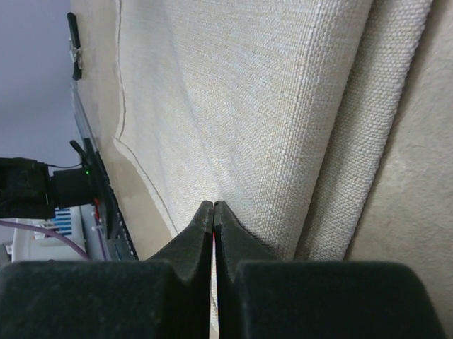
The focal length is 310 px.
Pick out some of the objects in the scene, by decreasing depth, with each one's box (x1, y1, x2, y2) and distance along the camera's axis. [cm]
- white plastic basket: [11, 207, 85, 262], 75.5 cm
- beige folded cloth: [115, 0, 430, 258], 9.4 cm

